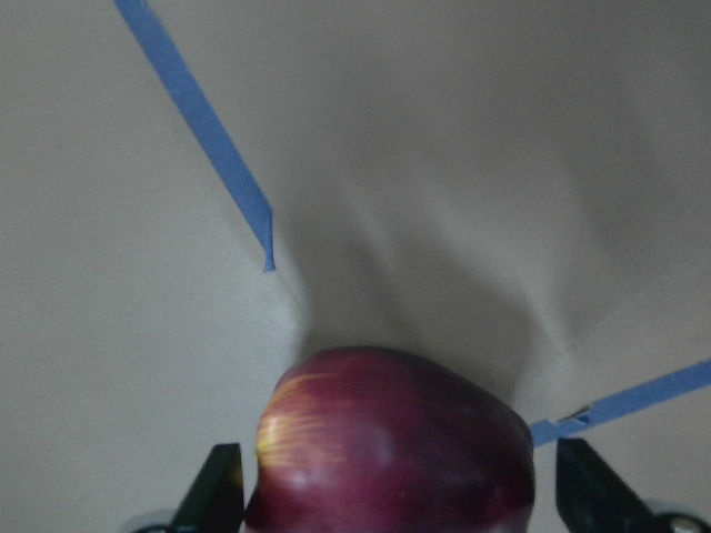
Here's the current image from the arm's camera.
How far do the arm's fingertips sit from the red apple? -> 0.031 metres
